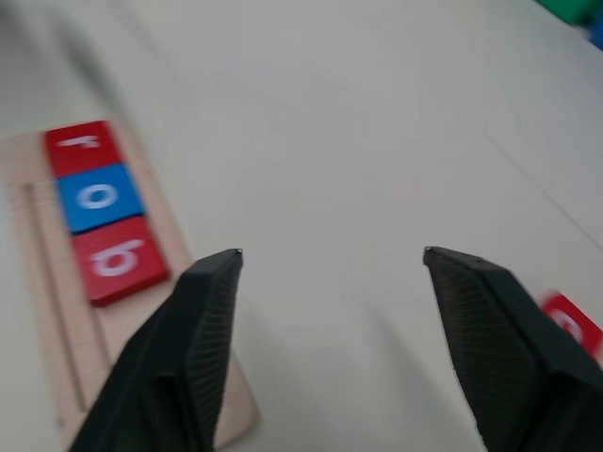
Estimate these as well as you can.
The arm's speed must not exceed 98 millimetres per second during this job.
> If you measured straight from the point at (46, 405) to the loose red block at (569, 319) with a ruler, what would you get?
25.5 cm
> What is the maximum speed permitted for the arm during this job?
The maximum permitted arm speed is 98 millimetres per second.
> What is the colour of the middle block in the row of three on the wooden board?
Blue with a white letter
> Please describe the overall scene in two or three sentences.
A pale wooden board on the left holds a row of three lettered blocks, two red and one blue, on a light-coloured surface. Two dark gripper fingers extend into view from the bottom, and another red block is partly visible at the right edge. Parts of a green object and a blue object appear in the top right corner.
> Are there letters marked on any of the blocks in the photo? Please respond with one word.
Yes
